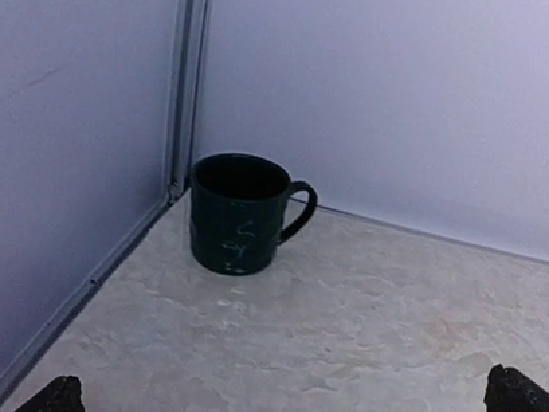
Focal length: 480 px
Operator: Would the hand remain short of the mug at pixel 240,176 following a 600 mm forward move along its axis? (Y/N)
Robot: N
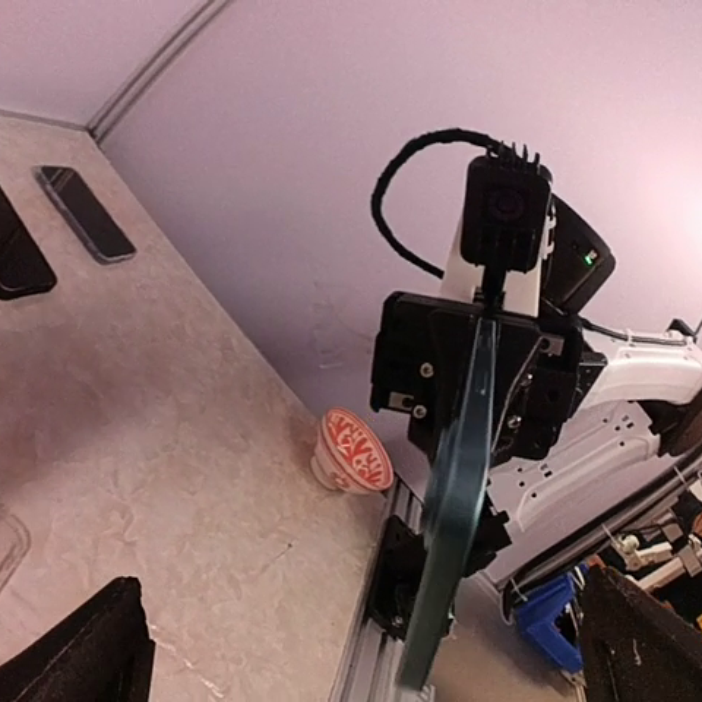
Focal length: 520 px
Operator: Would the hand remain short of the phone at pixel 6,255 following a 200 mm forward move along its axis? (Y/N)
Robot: Y
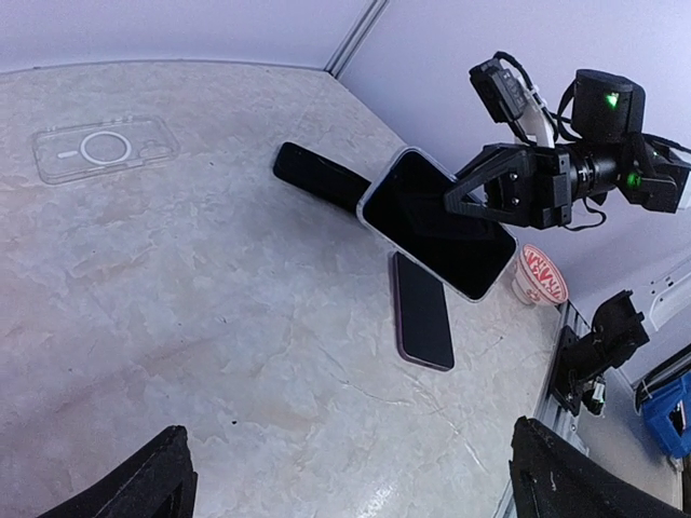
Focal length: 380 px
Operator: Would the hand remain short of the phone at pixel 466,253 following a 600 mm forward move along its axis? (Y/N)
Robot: N
